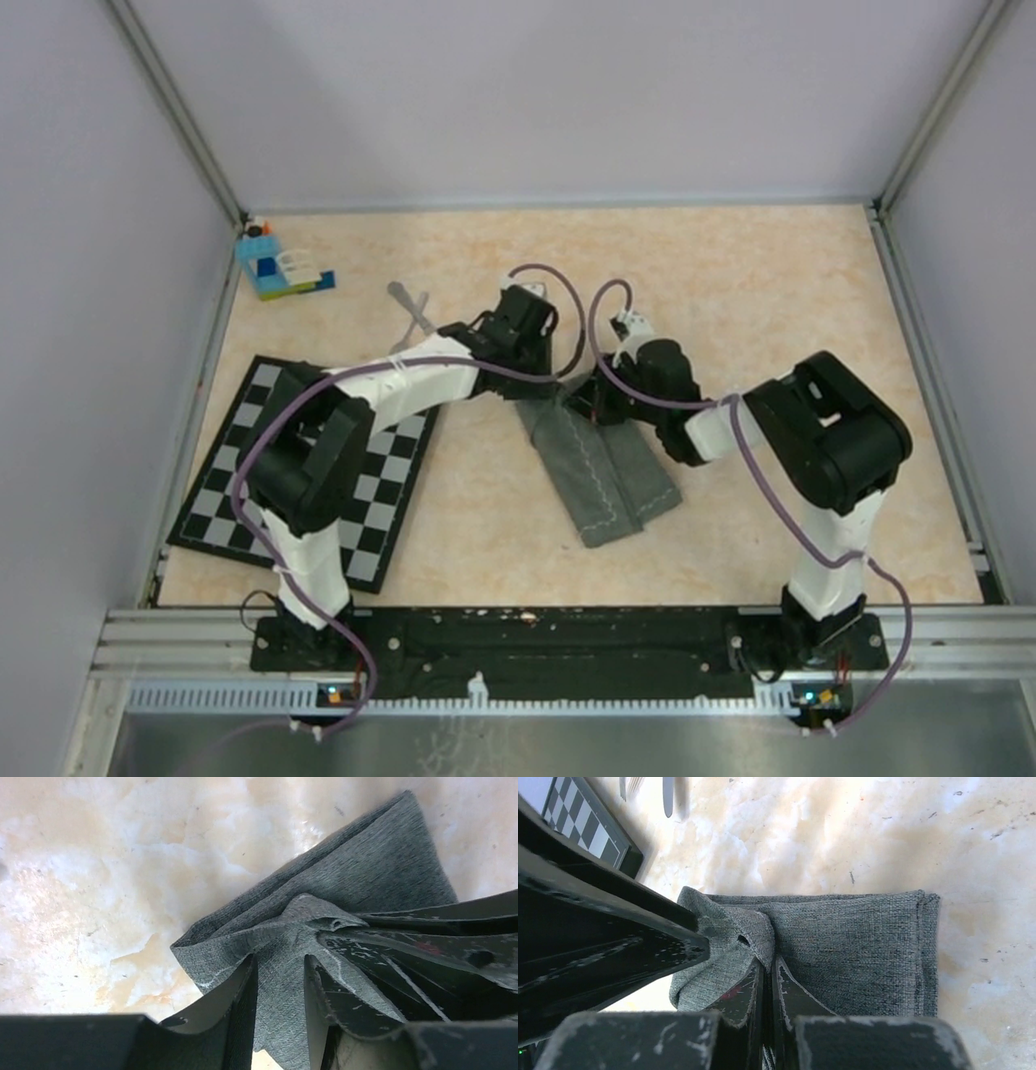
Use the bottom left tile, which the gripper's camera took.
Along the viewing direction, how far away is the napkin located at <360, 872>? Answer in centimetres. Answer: around 16.6 cm
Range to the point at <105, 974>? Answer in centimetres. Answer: around 17.1 cm
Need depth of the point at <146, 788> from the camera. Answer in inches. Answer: around 5.8 in
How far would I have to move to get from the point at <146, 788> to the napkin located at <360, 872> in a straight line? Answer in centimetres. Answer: around 11.4 cm
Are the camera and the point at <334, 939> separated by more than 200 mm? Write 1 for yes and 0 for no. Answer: 0
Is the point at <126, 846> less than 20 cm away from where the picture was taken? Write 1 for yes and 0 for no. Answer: 1
